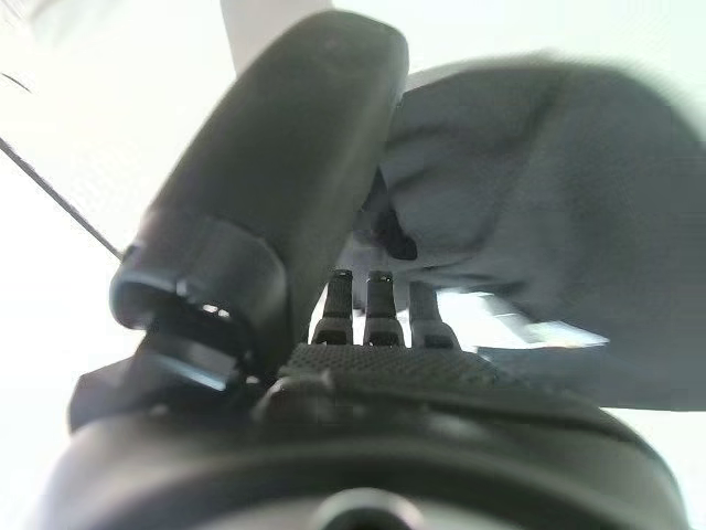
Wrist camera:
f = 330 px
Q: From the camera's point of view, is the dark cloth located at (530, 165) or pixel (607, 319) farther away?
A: Pixel (607, 319)
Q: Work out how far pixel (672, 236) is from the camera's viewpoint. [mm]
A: 211 millimetres
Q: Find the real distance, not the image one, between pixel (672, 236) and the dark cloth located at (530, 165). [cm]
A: 10.2 centimetres
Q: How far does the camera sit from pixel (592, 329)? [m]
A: 0.280 metres
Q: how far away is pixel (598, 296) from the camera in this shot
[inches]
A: 10.0 inches
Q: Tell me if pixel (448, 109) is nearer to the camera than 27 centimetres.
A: Yep
